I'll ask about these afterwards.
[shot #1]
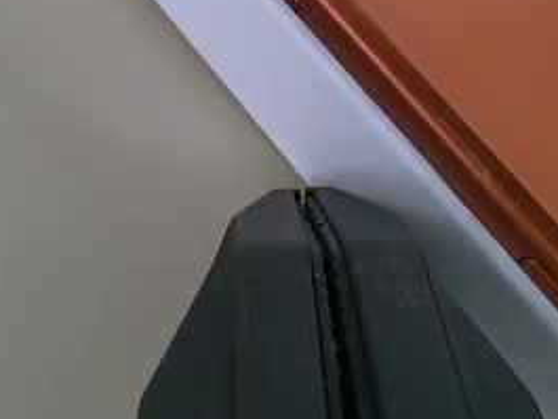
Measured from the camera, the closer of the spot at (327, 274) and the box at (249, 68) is the spot at (327, 274).
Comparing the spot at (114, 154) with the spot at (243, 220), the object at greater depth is the spot at (114, 154).
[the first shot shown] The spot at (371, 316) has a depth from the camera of 6.7 centimeters.
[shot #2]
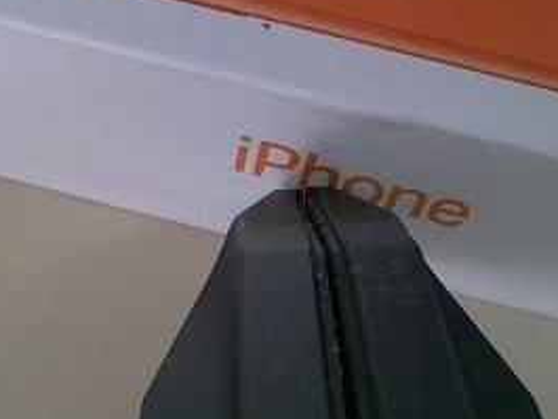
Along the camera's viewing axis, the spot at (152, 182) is 10.8 centimeters out.
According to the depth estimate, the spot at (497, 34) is 9.6 centimeters from the camera.
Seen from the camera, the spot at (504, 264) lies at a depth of 10.9 centimeters.
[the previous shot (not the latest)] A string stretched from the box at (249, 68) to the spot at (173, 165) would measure 1.5 centimeters.
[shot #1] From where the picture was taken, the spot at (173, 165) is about 10.3 centimeters away.
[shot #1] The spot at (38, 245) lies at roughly 9.7 centimeters from the camera.
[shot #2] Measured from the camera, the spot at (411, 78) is 9.0 centimeters away.
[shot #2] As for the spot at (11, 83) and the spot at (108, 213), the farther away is the spot at (108, 213).
